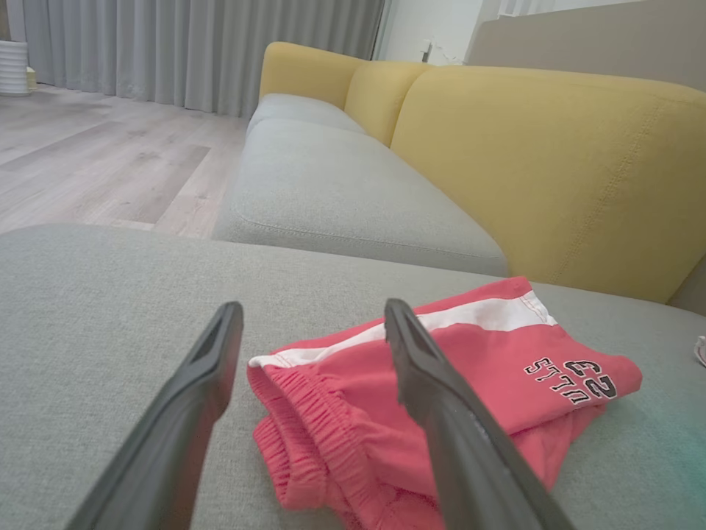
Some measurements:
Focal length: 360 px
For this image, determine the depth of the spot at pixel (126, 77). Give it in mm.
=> Around 3051 mm.
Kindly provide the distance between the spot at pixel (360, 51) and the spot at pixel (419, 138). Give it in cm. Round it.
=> That's roughly 256 cm.
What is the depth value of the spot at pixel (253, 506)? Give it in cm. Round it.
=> About 17 cm from the camera.
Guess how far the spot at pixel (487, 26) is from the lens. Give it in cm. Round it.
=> About 164 cm.
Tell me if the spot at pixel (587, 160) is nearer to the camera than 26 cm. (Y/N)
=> N
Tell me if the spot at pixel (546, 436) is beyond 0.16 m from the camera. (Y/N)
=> Y
